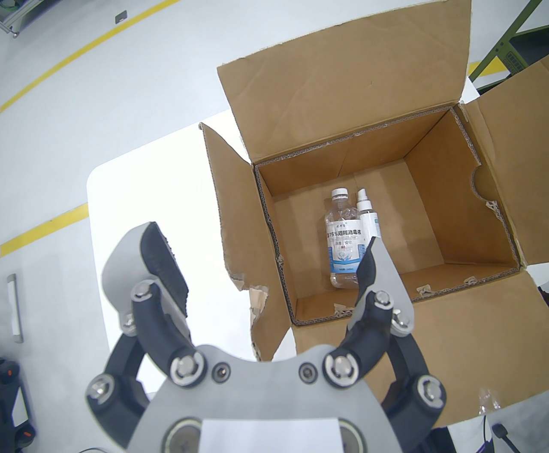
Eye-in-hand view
proximity winner the point at (423,137) vs the box at (343,141) - the box at (343,141)
the point at (108,430) z distance from camera - 55 mm
the point at (300,43) camera distance - 217 mm
larger camera distance the point at (315,117) or the point at (74,70) - the point at (74,70)
estimated 3D distance, the box at (343,141) to the point at (423,137) - 168 mm
the point at (159,332) distance from lens - 69 mm
